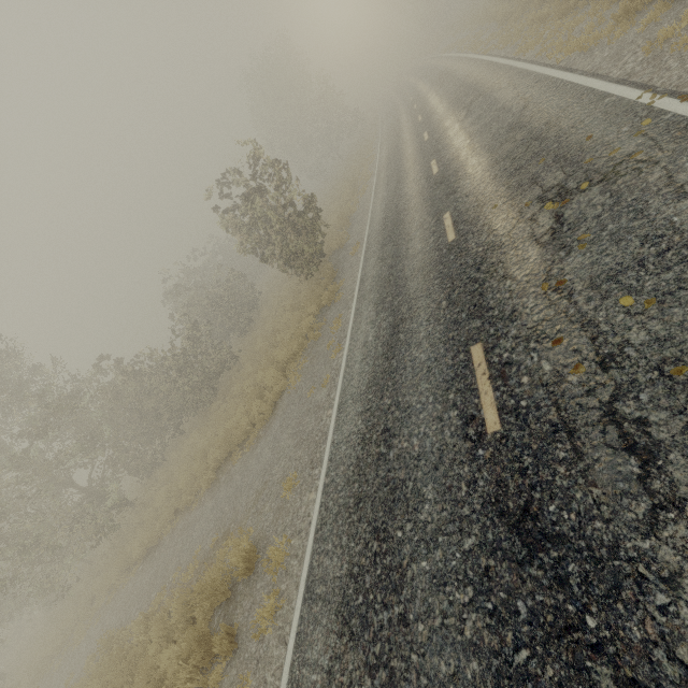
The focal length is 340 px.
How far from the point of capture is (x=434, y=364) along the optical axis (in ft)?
18.5

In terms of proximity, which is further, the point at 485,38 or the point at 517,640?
the point at 485,38

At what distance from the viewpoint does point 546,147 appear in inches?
271

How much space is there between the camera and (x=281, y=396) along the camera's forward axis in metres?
12.0

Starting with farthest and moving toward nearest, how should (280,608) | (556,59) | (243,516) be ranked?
(556,59)
(243,516)
(280,608)

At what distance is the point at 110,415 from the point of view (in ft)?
66.5

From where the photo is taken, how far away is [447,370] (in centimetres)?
531

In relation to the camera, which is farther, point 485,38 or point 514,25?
point 485,38

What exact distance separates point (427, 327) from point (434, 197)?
5.54 m

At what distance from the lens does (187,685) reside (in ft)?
18.8

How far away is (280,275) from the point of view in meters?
27.4

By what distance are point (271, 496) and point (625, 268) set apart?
7.84 m

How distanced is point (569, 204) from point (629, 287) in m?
2.23

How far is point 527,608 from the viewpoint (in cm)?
284

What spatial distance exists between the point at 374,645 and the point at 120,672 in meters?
8.97

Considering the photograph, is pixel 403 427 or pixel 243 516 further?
pixel 243 516

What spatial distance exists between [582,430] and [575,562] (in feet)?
3.78

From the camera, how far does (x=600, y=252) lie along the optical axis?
14.3ft

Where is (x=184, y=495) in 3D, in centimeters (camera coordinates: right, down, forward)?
(-633, 599, 1365)

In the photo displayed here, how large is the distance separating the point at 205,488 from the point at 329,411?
25.0 ft

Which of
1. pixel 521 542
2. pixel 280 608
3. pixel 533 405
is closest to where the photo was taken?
pixel 521 542

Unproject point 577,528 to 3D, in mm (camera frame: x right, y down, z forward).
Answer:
(1962, 1547, 2887)

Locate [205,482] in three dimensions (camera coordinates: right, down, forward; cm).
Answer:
(-510, 510, 1270)
